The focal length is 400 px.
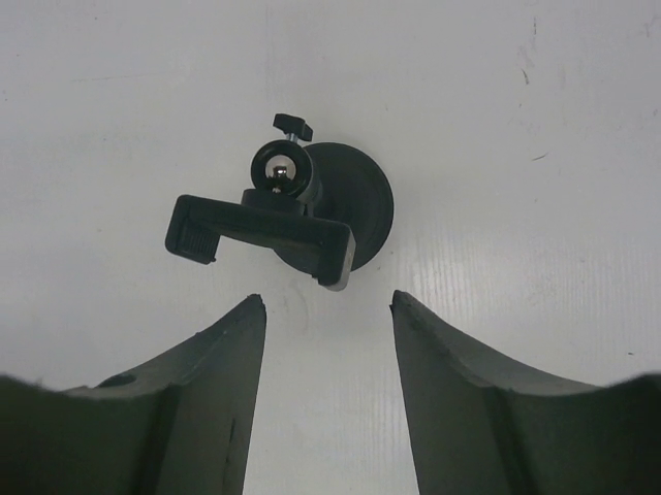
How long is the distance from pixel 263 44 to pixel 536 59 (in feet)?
0.765

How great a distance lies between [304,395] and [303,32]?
0.317m

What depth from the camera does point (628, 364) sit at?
12.78 inches

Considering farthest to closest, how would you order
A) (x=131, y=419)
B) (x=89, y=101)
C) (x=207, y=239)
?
(x=89, y=101) > (x=207, y=239) > (x=131, y=419)

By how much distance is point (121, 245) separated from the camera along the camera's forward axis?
14.30 inches

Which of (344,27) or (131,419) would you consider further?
(344,27)

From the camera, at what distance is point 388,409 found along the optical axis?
0.341 metres

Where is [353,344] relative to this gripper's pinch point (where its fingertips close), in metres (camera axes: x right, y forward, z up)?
(0.020, 0.195, -0.061)

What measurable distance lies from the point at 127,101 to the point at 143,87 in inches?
0.76

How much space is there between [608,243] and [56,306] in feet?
1.596

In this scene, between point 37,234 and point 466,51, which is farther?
point 37,234

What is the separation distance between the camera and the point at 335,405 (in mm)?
345

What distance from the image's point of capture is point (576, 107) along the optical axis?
330 millimetres

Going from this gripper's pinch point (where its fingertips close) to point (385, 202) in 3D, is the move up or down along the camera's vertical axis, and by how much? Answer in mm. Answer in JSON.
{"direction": "up", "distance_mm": 60}

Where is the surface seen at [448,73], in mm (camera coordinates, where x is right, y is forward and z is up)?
(99, 340, 152)

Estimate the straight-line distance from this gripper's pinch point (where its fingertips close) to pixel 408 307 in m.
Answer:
0.036

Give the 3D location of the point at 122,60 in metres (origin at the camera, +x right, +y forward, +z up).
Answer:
(-0.191, 0.365, 0.176)

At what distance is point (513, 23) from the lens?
0.336 meters

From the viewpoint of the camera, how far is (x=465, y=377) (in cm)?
7.2

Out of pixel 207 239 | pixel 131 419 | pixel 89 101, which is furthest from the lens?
pixel 89 101

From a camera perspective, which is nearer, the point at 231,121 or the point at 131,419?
the point at 131,419

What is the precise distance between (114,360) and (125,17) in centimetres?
31.4

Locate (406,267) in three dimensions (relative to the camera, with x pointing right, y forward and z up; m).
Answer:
(0.063, 0.341, -0.012)

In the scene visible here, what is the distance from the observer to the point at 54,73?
0.370 metres

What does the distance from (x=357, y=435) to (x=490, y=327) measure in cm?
14.5

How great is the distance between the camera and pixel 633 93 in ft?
1.072

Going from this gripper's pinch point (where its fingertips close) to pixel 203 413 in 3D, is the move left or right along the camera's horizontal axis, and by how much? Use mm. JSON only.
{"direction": "left", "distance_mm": 24}
